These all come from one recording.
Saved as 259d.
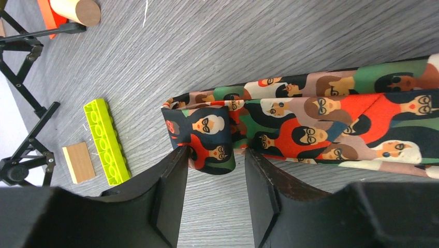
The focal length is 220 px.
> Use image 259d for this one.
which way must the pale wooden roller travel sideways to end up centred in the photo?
right
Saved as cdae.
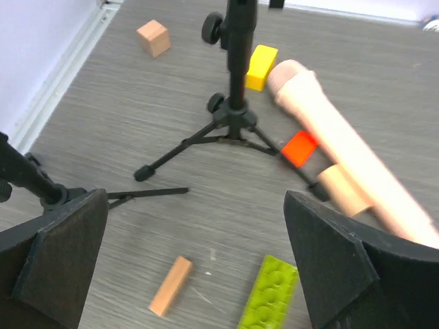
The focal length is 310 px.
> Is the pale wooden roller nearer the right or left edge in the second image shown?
right
